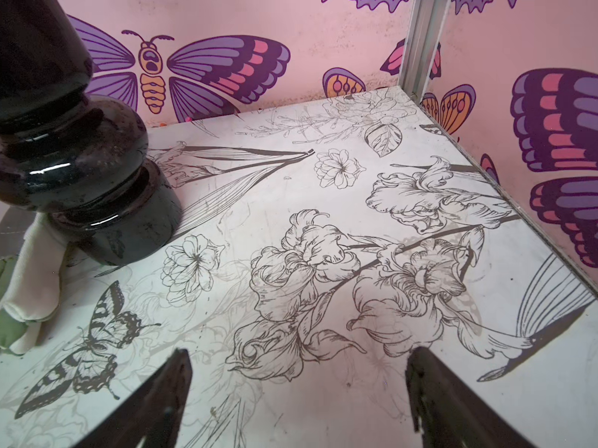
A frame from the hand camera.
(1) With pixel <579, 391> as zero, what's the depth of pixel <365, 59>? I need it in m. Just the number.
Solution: 0.253
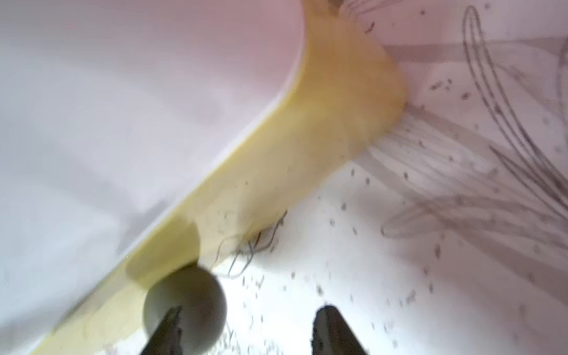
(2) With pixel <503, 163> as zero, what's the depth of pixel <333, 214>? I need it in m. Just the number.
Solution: 0.026
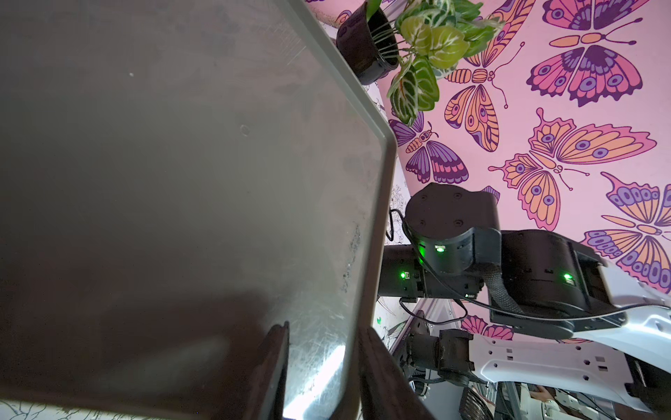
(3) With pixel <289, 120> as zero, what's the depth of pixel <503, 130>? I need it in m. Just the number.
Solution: 0.455
